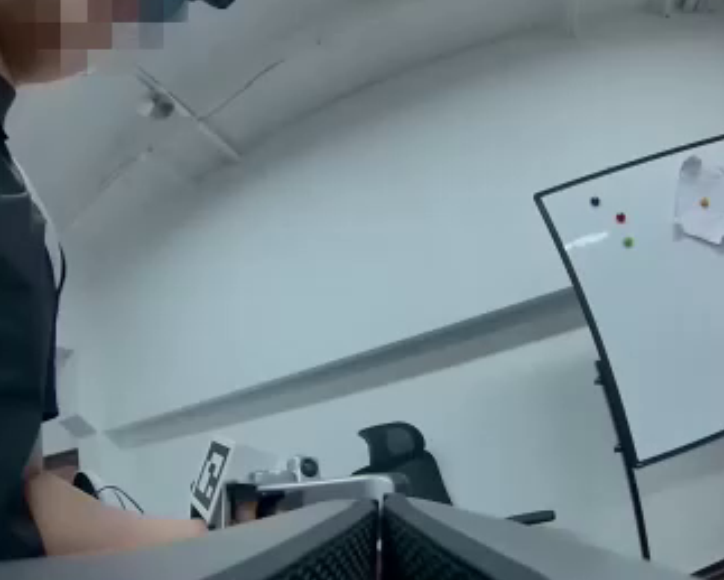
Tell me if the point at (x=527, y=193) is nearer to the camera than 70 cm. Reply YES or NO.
NO
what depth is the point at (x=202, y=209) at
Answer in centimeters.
223 cm
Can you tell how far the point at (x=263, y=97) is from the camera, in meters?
1.92 m
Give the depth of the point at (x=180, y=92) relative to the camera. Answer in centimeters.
174 cm
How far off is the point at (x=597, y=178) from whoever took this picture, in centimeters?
93 cm
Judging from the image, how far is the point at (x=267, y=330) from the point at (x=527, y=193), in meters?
1.45 m
